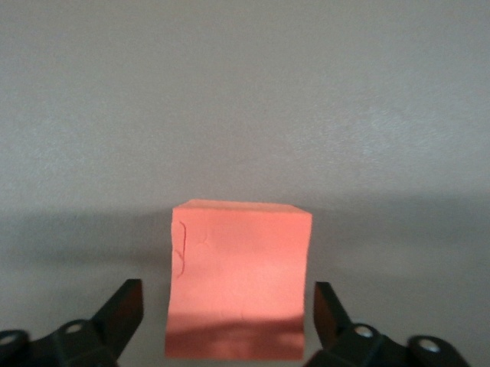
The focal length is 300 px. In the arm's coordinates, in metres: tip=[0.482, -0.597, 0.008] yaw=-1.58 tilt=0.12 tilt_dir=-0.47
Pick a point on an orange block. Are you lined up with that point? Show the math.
Orange block: at (239, 279)
Where the gripper would land: (228, 298)
Offset right in the image ~ 0.005 m
Offset up in the image ~ 0.024 m
Image right, in the arm's axes = (cos(yaw), sin(yaw)) = (cos(-1.58), sin(-1.58)) = (-0.009, -1.000)
Image up, in the arm's axes = (-sin(yaw), cos(yaw)) = (1.000, -0.009)
Move = offset right * image right + offset up * image up = 0.005 * (-0.009, -1.000) + 0.024 * (1.000, -0.009) = (0.024, -0.005) m
Target = tip + move = (0.482, -0.597) + (0.024, -0.005) = (0.506, -0.602) m
Distance to move = sqrt(0.024**2 + (-0.005)**2) = 0.025 m
Lined up (within 0.02 m)? 0.025 >= 0.02, so no
